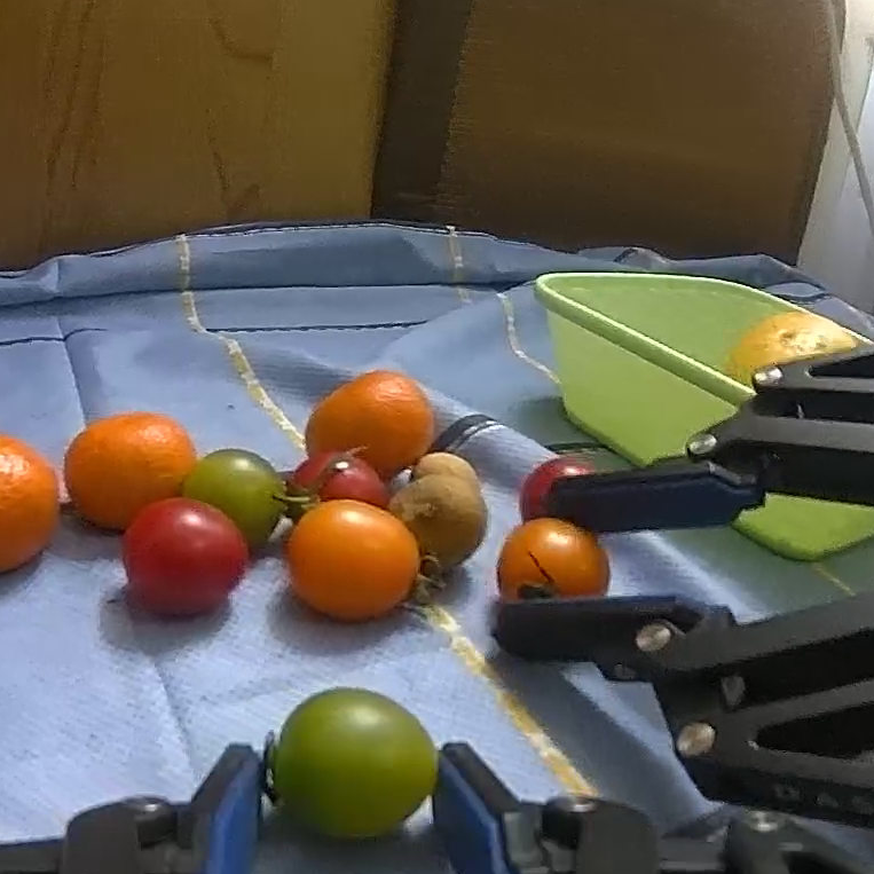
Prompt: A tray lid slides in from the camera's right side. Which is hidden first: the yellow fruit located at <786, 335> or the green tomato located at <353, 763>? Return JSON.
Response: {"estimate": "the yellow fruit"}

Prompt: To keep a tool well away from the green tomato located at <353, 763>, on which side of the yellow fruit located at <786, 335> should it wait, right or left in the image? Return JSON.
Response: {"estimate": "right"}

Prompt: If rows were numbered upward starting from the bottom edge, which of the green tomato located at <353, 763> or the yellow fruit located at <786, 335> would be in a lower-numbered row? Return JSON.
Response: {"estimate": "the green tomato"}

